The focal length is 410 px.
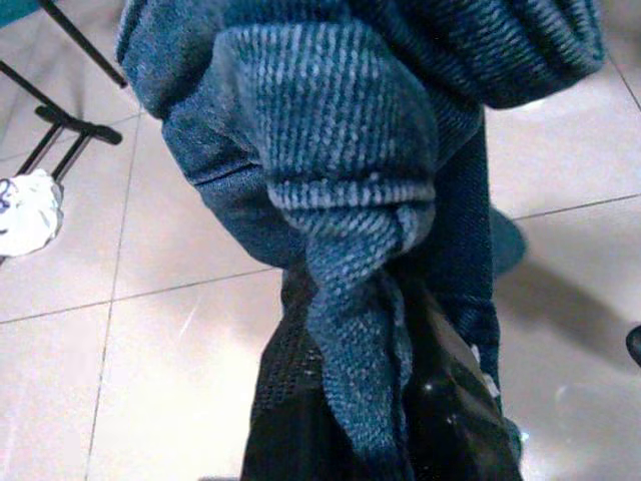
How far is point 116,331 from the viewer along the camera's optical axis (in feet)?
2.74

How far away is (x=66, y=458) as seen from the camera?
0.77 metres

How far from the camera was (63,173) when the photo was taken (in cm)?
104.4

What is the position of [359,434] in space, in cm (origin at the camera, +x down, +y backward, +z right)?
(2.7, -5.6, 0.5)

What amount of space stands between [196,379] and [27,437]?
0.38 meters

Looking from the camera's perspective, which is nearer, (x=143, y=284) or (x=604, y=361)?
(x=604, y=361)

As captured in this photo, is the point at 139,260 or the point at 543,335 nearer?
the point at 543,335

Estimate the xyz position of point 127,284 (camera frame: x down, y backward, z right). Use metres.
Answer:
(0.093, -0.868, -0.418)

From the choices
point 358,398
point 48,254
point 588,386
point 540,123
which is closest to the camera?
point 358,398

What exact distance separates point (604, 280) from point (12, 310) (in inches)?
47.08

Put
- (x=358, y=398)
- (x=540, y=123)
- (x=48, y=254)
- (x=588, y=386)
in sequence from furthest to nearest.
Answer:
(x=48, y=254) > (x=540, y=123) > (x=588, y=386) > (x=358, y=398)

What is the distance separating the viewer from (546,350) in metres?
0.61

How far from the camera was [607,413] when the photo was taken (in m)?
0.56

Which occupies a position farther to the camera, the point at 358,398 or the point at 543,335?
the point at 543,335

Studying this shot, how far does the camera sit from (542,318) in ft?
2.06

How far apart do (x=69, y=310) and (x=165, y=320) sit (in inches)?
9.88

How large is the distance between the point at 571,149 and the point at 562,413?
0.44 meters

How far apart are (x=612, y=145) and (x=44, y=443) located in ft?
3.91

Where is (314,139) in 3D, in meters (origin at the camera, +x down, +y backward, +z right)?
(-0.014, -0.056, -0.001)

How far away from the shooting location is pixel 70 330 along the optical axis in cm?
86.6

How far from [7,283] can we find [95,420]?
0.44 meters

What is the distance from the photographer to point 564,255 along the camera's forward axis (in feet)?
2.14

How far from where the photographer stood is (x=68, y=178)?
103.3cm
